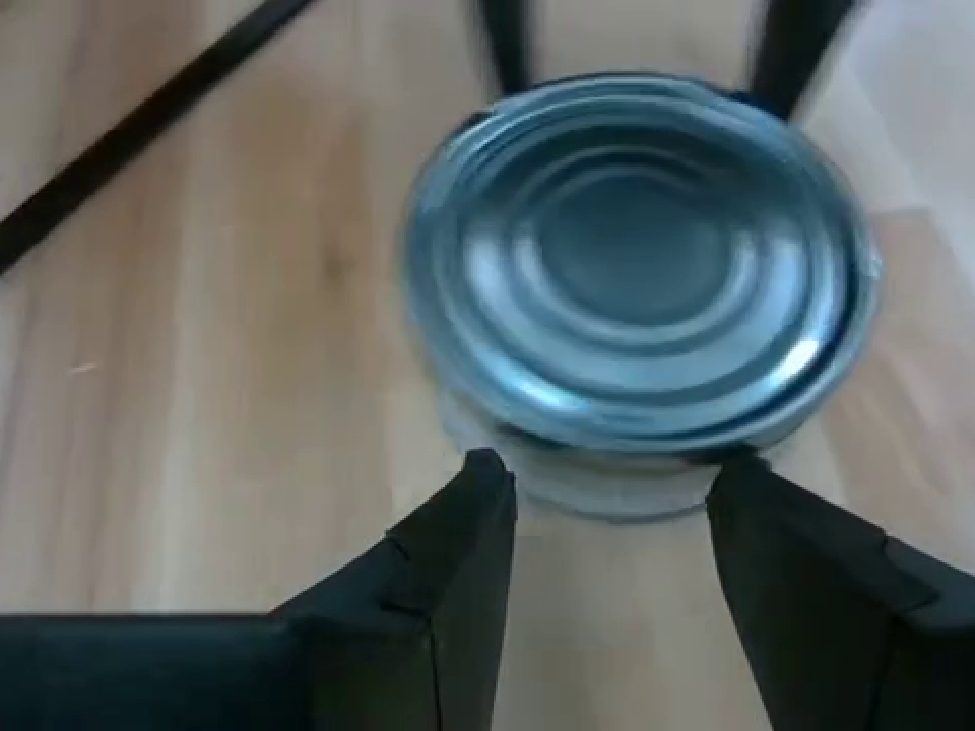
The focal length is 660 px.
Would you say the silver lid at pixel x=644, y=264 is wider than 4 in?
=> No
